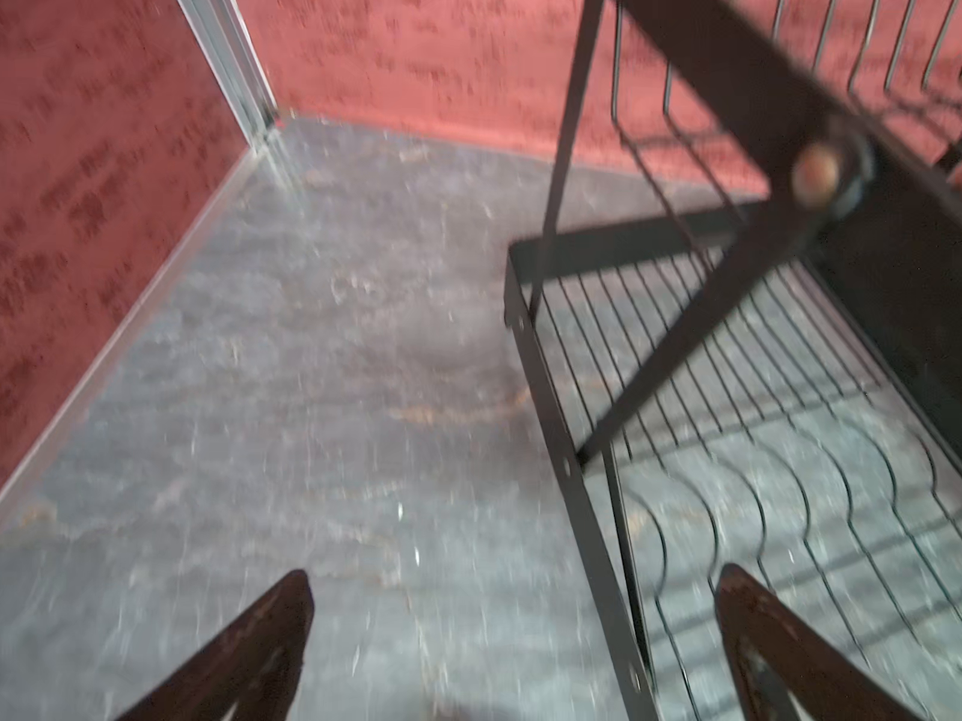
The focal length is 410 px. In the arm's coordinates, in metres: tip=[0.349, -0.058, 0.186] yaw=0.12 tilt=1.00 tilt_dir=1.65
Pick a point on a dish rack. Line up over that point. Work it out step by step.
Dish rack: pixel (808, 366)
Going straight down, the gripper lands at: (489, 607)
Error right in the picture ≈ 0.264 m
Error up in the picture ≈ 0.161 m
Picture right, in the arm's axes = (cos(yaw), sin(yaw)) = (cos(0.12), sin(0.12)) = (0.993, 0.120)
Picture up, in the arm's axes = (-sin(yaw), cos(yaw)) = (-0.120, 0.993)
Move = error right · picture right + error up · picture up = 0.264 · (0.993, 0.120) + 0.161 · (-0.120, 0.993) = (0.243, 0.192) m
Goal = tip + move = (0.349, -0.058) + (0.243, 0.192) = (0.592, 0.134) m
Distance to move = √(0.243² + 0.192²) = 0.310 m
Lined up already (within 0.02 m)? 0.310 ≥ 0.02, so no
